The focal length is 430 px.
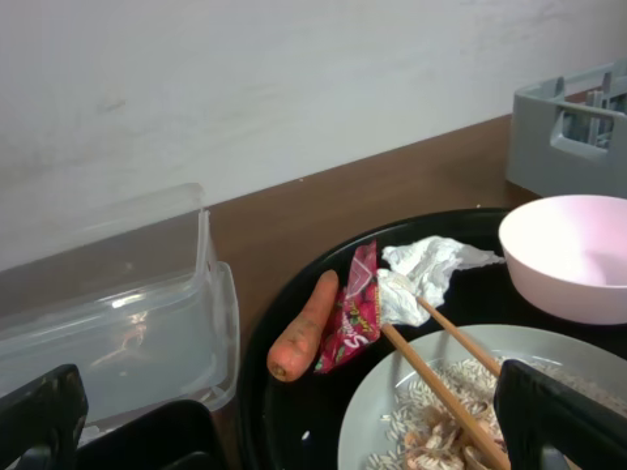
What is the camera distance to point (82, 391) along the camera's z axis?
0.092m

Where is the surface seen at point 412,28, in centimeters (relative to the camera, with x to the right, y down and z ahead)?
(13.9, -29.3, 60.5)

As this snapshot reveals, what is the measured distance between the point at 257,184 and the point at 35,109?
11.85 inches

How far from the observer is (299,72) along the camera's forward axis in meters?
0.584

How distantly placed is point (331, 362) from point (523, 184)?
0.335 meters

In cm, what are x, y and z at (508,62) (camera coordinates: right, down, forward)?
(30.4, -27.0, 67.4)

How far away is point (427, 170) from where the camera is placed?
59.0cm

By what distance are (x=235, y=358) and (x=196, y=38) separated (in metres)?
0.406

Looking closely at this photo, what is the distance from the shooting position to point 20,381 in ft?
0.853

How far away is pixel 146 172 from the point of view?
1.894ft

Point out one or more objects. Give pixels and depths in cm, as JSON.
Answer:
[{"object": "plate", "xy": [399, 405], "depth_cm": 27.1}, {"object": "carrot", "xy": [303, 325], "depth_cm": 32.1}]

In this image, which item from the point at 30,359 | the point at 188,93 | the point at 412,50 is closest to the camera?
the point at 30,359

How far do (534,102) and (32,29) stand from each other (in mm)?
565

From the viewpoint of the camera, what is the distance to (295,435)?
0.273 metres

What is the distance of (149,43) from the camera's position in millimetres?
515

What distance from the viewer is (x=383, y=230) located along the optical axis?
0.432 meters

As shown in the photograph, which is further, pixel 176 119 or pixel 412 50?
pixel 412 50

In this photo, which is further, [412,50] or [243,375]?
[412,50]
